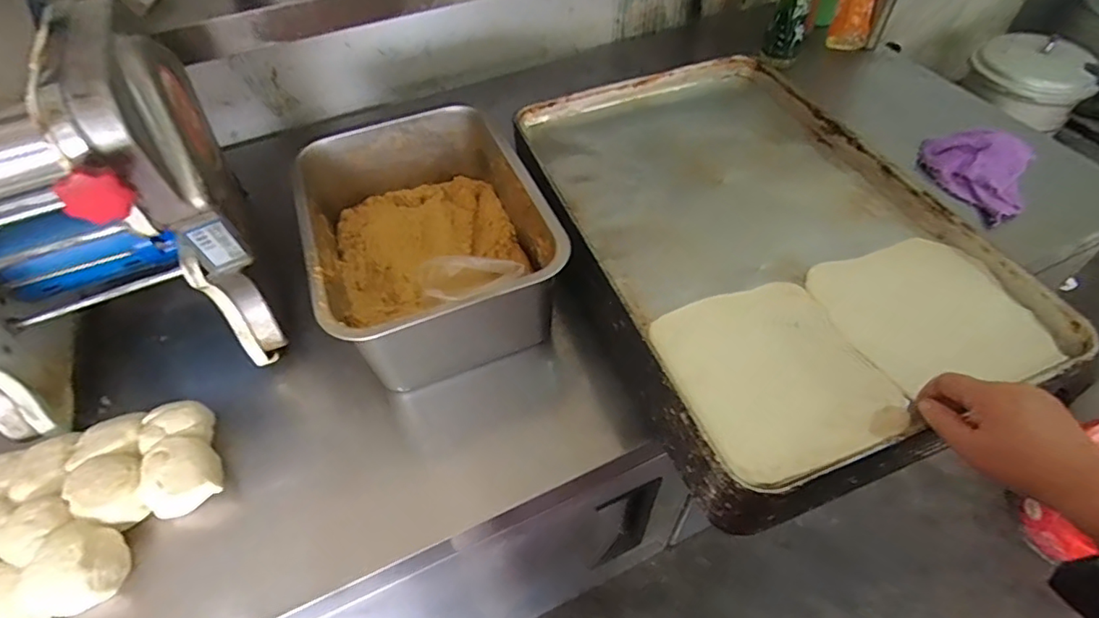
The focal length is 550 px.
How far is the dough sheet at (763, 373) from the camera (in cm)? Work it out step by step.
Edges: (738, 291), (826, 469)
True size ≈ 19.1 cm
Size in pixels = √((826 − 738)² + (469 − 291)²) = 199 px
Distance = focal length × true size / size in pixels = 550 × 19.1 / 199 = 52.8 cm
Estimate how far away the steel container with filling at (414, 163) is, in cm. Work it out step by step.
Edges: (400, 117), (465, 372)
True size ≈ 32.5 cm
Size in pixels = √((465 − 400)² + (372 − 117)²) = 263 px
Distance = focal length × true size / size in pixels = 550 × 32.5 / 263 = 68.0 cm
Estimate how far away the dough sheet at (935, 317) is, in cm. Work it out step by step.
Edges: (806, 277), (1066, 358)
True size ≈ 28.4 cm
Size in pixels = √((1066 − 806)² + (358 − 277)²) = 272 px
Distance = focal length × true size / size in pixels = 550 × 28.4 / 272 = 57.4 cm
